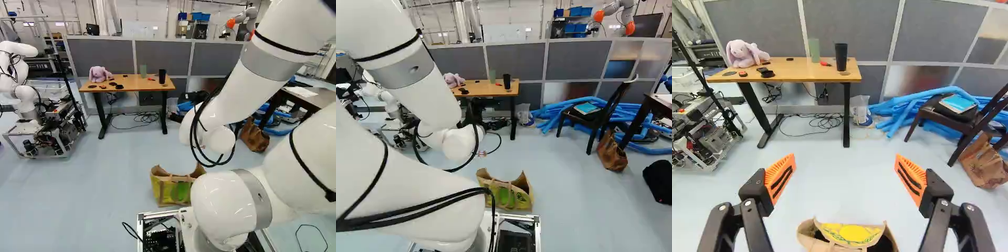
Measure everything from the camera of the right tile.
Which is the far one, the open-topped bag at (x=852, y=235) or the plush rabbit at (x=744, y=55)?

the plush rabbit

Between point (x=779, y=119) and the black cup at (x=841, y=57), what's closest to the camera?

the black cup at (x=841, y=57)

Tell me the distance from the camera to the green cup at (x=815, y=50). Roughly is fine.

1.01 m

